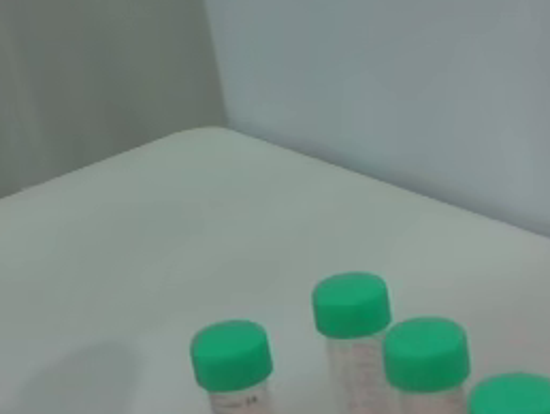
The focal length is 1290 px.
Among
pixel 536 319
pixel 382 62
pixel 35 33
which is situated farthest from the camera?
pixel 35 33

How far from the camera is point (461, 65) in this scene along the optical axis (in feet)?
2.136

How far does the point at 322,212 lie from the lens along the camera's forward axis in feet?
2.354

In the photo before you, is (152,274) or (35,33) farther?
(35,33)

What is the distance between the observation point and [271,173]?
784 mm

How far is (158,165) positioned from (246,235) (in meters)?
0.142

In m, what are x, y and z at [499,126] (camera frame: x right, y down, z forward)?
(0.110, -0.039, 0.644)

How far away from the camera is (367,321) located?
0.344 m

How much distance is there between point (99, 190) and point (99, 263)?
111 millimetres

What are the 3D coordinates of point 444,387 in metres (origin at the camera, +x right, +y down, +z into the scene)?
(0.041, 0.044, 0.317)

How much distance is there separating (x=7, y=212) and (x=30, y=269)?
96mm

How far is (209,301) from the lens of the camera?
2.115 feet

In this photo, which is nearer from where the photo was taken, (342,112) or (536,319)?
(536,319)

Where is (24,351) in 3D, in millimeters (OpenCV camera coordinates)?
(-123, 71, 629)

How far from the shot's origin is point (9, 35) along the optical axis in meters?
1.293

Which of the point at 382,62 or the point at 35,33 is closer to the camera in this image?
the point at 382,62

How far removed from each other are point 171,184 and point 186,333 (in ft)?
0.638

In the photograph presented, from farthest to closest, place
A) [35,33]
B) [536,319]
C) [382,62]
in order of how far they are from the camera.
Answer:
1. [35,33]
2. [382,62]
3. [536,319]

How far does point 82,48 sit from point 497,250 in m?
0.646

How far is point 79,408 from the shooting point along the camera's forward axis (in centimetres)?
56.9

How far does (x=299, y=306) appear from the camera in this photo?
0.623 meters

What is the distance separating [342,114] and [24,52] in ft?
2.012

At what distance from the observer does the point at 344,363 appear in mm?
353
